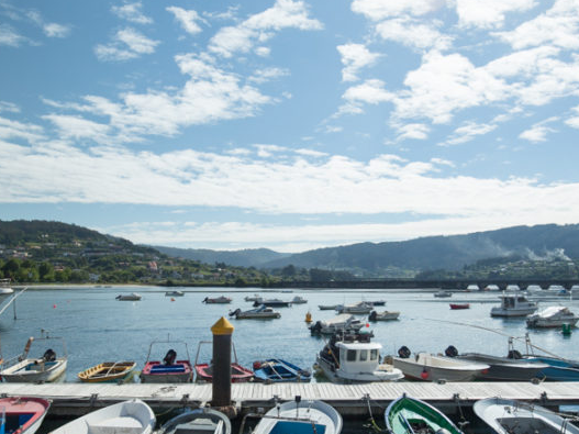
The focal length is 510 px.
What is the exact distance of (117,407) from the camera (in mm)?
17668

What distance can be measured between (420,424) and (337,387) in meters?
5.58

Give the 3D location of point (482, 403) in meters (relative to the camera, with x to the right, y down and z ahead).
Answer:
(7.32, 7.18, 19.37)

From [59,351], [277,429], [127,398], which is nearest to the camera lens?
[277,429]

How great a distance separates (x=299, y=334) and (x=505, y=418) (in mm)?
44096

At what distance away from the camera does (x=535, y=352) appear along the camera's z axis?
4650 centimetres

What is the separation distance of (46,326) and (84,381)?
4352 centimetres

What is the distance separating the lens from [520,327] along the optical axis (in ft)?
232

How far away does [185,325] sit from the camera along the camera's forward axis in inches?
2800

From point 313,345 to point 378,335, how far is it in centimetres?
1436

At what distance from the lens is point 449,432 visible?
54.1 ft

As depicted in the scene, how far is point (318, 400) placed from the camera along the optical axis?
18831 mm

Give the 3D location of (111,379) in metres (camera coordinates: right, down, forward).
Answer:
(-9.97, 9.21, 28.25)

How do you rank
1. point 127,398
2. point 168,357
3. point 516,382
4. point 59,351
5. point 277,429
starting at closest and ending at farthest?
point 277,429 → point 127,398 → point 516,382 → point 168,357 → point 59,351

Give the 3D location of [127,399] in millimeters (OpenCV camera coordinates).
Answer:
(-6733, 7671, 20980)

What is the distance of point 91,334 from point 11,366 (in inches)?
1119

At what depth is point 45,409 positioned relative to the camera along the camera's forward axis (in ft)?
58.6

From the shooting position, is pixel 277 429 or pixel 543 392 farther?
pixel 543 392

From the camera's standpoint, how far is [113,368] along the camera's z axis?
2949 cm

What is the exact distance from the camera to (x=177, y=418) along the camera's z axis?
55.4 feet

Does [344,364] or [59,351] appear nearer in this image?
[344,364]

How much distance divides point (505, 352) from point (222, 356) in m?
37.2

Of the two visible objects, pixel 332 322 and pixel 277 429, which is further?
pixel 332 322
